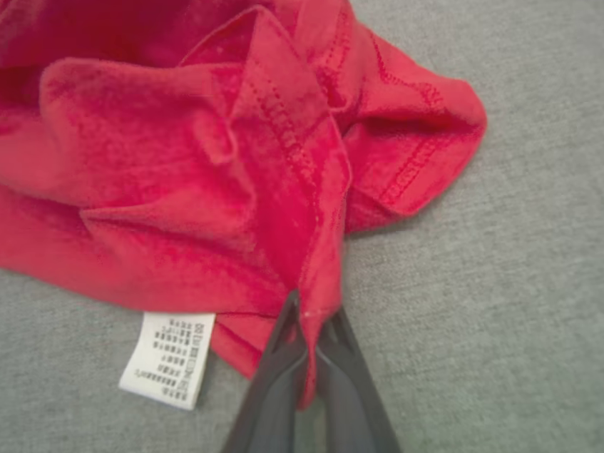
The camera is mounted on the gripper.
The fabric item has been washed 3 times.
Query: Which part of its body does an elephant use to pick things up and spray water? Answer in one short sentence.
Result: An elephant uses its trunk.
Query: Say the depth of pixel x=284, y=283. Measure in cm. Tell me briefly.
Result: 9.8 cm.
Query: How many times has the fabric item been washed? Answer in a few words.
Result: 3 times
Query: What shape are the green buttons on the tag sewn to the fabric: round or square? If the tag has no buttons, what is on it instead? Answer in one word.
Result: Text
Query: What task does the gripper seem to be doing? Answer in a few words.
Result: Picking up a piece of fabric
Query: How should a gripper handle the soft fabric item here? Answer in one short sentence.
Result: Pinch a fold firmly and lift it slowly so it doesn't slip or snag.
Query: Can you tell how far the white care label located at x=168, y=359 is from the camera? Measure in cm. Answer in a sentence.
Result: The depth is 9.6 cm.
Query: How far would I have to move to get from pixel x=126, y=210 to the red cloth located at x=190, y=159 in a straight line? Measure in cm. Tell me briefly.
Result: Around 2.4 cm.
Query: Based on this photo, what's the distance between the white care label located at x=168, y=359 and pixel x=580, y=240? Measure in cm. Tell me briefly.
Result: 11.8 cm
